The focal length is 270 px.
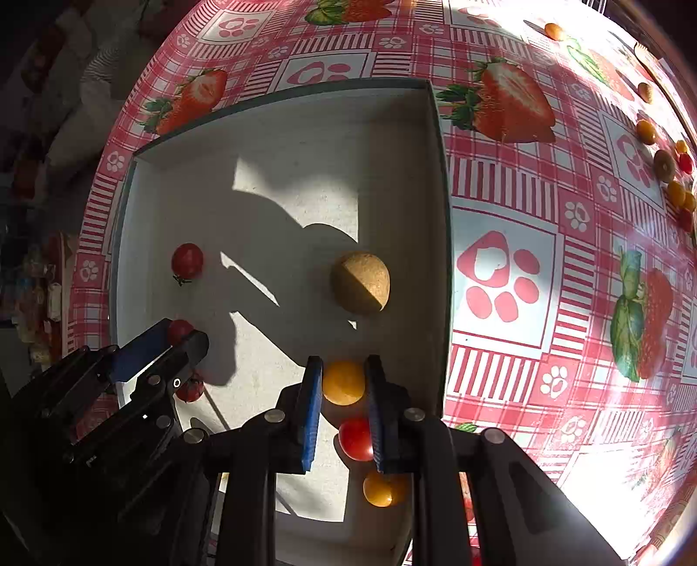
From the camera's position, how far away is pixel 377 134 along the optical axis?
130mm

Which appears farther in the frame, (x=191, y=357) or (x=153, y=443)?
(x=191, y=357)

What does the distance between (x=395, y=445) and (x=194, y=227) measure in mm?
172

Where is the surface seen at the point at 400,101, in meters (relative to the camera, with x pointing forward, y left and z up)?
(0.108, -0.030, 0.100)

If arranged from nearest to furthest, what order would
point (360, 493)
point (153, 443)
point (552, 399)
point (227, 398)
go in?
1. point (153, 443)
2. point (552, 399)
3. point (360, 493)
4. point (227, 398)

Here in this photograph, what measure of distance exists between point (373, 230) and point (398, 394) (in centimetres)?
7.9

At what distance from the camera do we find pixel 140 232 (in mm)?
163

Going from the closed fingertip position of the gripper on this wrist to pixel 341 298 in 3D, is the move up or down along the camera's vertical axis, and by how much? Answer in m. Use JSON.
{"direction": "up", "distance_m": 0.036}

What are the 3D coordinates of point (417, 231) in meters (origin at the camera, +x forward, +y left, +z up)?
(0.125, -0.037, 0.032)

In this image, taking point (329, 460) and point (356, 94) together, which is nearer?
point (356, 94)

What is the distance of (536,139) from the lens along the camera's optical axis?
0.110 metres

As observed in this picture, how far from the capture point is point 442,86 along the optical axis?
0.125 metres

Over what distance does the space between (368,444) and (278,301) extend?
3.40 inches

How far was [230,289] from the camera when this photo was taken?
15.0 cm

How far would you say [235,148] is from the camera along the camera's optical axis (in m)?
0.151

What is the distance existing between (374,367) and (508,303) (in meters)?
0.076

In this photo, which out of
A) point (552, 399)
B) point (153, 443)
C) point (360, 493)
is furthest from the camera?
point (360, 493)

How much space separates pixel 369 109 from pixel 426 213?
0.066 meters

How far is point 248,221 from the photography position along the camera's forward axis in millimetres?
148

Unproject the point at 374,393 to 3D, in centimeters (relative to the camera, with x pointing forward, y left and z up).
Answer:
(9.2, -1.2, -3.5)

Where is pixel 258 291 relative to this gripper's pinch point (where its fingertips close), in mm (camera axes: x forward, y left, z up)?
(16, 47, 40)

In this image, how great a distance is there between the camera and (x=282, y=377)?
14.1cm

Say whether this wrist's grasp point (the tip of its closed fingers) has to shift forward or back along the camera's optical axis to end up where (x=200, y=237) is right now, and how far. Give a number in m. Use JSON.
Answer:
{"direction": "forward", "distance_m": 0.027}

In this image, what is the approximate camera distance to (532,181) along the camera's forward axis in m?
0.113

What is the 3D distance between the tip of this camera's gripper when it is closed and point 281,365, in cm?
3.6

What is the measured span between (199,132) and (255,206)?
0.069 m

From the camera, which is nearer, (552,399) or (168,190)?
(552,399)
